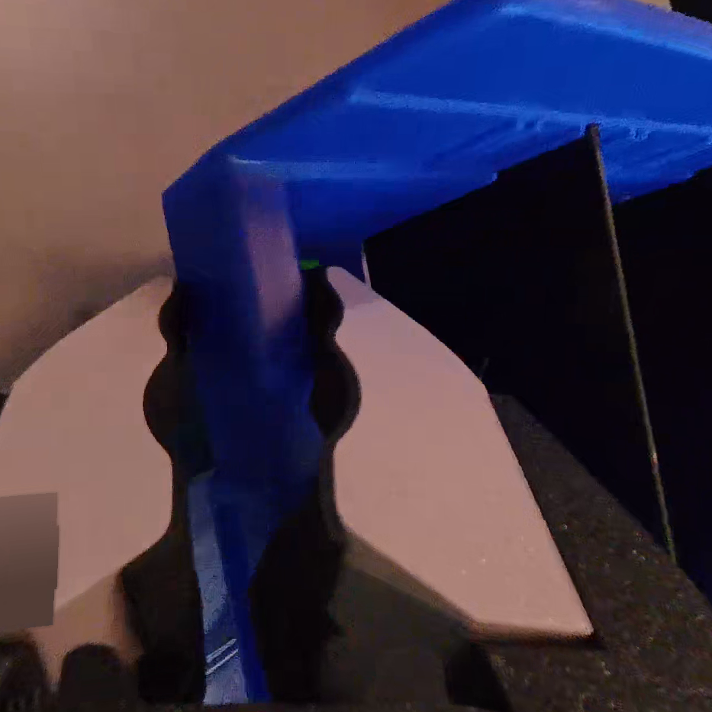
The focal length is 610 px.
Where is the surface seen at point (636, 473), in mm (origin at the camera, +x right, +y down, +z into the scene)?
(59, 25, 149)

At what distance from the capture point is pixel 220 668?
15.1 centimetres

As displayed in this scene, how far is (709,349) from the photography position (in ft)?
0.795

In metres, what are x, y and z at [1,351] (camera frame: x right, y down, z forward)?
(-0.075, -0.001, 0.117)

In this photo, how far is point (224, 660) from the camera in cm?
15.2

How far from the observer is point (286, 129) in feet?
0.330

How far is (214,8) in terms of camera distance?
173mm

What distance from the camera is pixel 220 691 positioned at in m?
0.151

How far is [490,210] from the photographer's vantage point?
15.6 cm

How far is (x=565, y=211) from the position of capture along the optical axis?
145 millimetres

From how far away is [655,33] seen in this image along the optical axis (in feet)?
0.351
